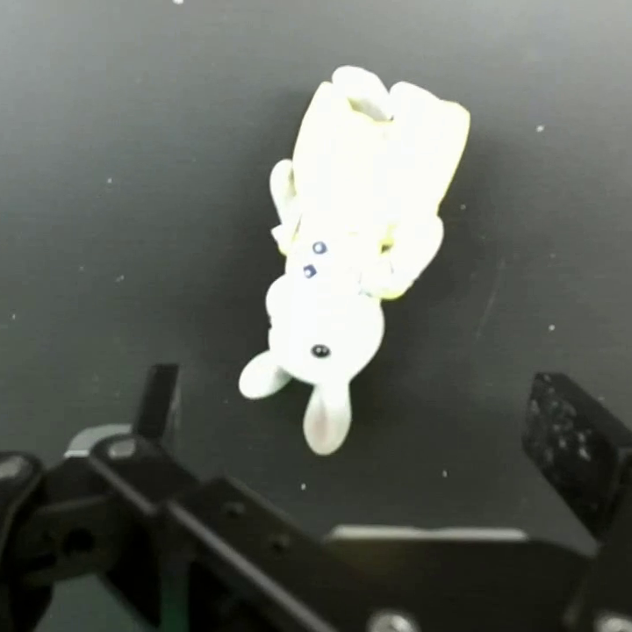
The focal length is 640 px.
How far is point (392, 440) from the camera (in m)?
0.21
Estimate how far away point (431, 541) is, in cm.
9.6
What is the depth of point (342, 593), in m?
0.07
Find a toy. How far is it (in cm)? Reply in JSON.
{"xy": [338, 290], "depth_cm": 15.8}
